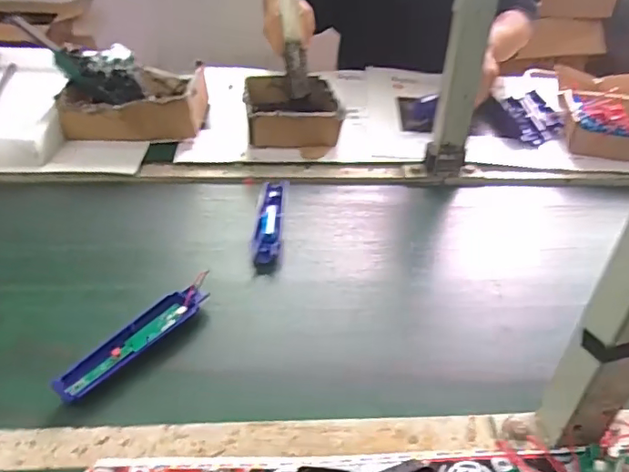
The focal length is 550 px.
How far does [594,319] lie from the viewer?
0.41 m

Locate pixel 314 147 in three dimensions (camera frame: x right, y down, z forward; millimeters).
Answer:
(0, -143, 886)

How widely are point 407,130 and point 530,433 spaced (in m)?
0.60

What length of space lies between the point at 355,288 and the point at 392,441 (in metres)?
0.20

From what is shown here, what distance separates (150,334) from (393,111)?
642 mm

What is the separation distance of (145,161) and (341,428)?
1.726 ft

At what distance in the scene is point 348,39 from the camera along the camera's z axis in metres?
1.42

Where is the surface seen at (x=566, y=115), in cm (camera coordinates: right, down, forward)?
(43.7, -20.9, 95.3)

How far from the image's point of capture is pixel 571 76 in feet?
3.75

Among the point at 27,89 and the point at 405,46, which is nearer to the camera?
the point at 27,89

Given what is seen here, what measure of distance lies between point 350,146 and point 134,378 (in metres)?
0.52

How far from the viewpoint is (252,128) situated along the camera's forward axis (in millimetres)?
859

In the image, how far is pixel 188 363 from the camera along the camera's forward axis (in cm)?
55.4

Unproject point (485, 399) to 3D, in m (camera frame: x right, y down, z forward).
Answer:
(0.166, 0.158, 0.532)

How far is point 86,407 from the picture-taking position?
49.5 cm

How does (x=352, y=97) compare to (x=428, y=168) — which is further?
(x=352, y=97)

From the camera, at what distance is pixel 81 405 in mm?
493

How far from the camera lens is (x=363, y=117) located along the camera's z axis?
0.98 meters

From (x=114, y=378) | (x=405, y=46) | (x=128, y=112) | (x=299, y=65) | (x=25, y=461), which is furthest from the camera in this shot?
(x=405, y=46)

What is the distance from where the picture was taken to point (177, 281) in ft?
2.14

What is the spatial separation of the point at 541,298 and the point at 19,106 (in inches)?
34.57

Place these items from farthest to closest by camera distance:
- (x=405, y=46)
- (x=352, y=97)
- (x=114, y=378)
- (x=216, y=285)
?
(x=405, y=46)
(x=352, y=97)
(x=216, y=285)
(x=114, y=378)

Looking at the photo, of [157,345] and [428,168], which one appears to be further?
[428,168]
